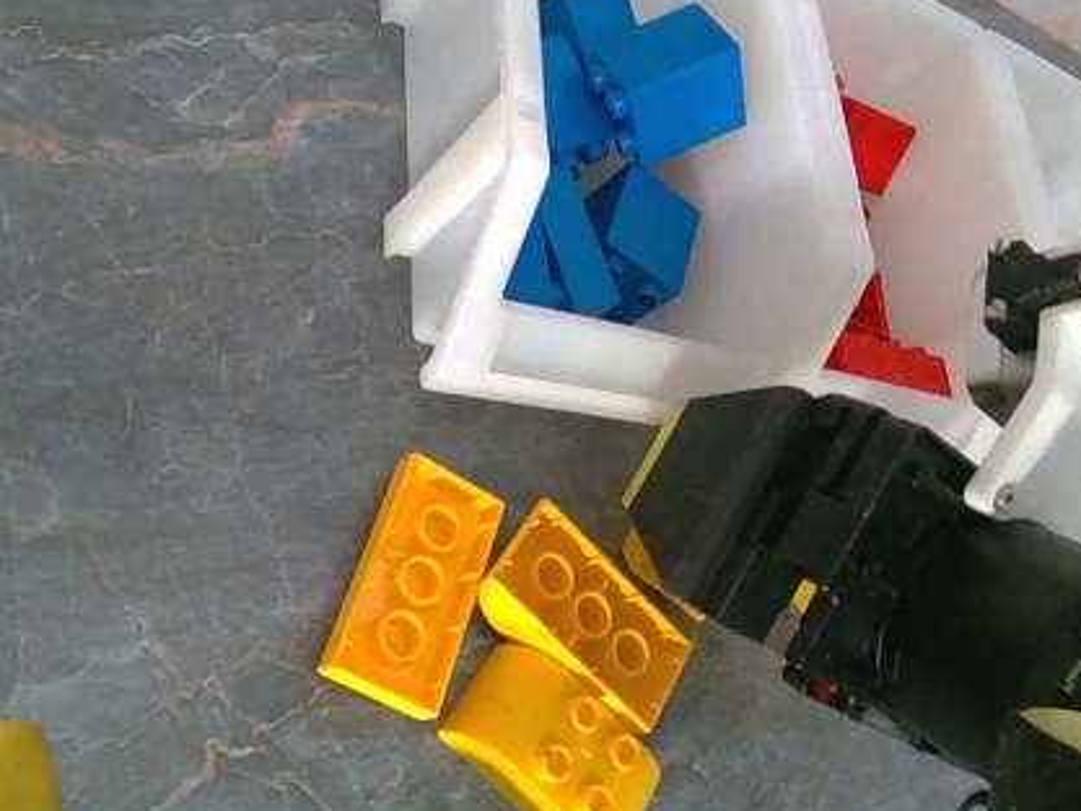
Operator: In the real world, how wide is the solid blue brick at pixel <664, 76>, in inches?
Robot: To fit around the solid blue brick at pixel <664, 76>, the fingers should spread 1.8 inches.
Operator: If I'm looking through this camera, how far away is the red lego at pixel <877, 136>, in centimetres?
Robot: The distance between the lens and the red lego at pixel <877, 136> is 42.2 centimetres.
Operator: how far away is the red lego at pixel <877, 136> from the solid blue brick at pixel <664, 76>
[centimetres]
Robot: The segment joining the solid blue brick at pixel <664, 76> and the red lego at pixel <877, 136> has a length of 14.7 centimetres.
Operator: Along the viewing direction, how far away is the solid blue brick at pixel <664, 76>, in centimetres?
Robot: Looking through the camera, the solid blue brick at pixel <664, 76> is about 31.9 centimetres away.
